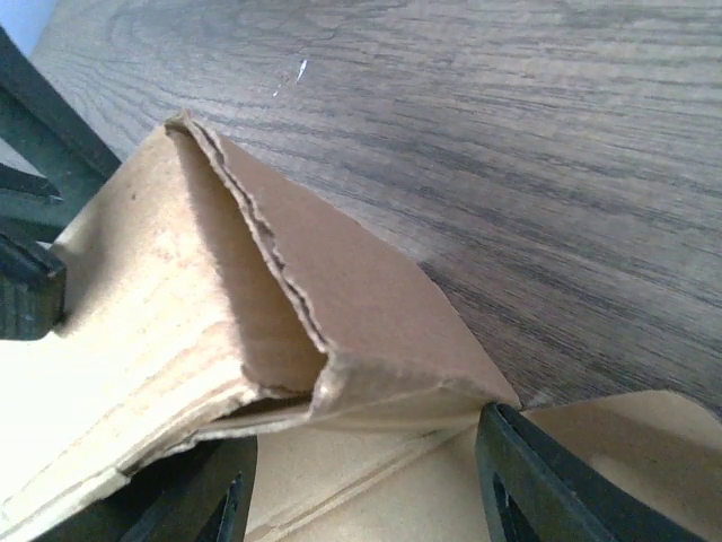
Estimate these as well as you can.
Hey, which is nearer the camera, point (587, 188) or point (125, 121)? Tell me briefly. The nearer one is point (587, 188).
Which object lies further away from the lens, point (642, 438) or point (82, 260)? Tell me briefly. Point (642, 438) is deeper.
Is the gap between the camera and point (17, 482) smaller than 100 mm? yes
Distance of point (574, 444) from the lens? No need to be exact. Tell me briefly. The depth is 105 mm.
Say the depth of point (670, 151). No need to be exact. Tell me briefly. Somewhere near 111 mm.
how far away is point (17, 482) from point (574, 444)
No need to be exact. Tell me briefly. I get 111 mm.
